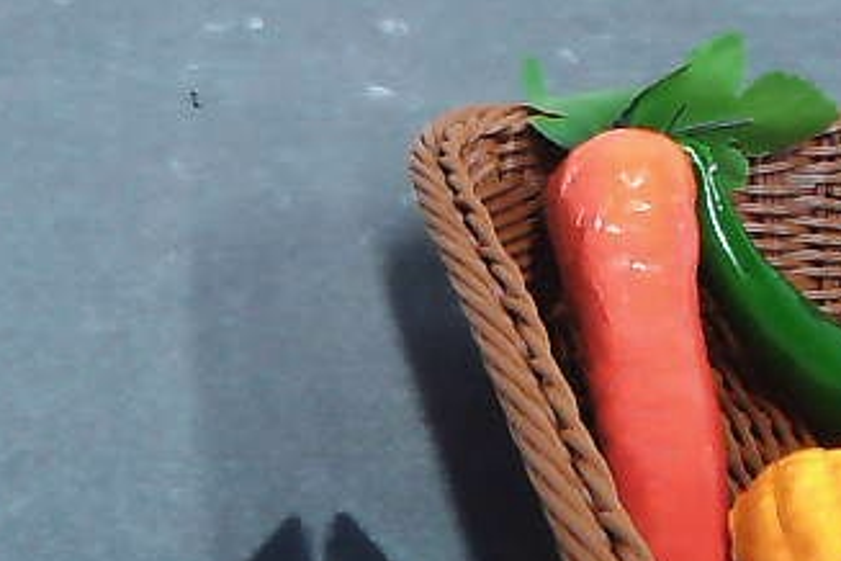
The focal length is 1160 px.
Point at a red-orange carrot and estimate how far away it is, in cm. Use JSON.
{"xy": [623, 225], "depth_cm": 29.6}
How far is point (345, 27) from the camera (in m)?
0.556
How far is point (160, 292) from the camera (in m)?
0.364
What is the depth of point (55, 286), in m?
0.362
